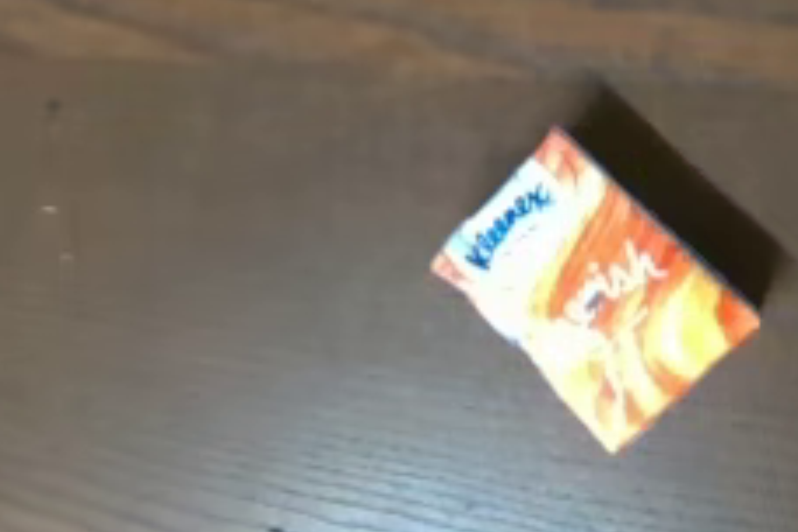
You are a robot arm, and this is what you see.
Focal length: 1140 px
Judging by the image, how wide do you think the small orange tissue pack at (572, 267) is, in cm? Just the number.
4.7
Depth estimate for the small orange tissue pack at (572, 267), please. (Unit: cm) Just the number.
29.5
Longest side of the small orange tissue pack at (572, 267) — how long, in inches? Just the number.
2.7
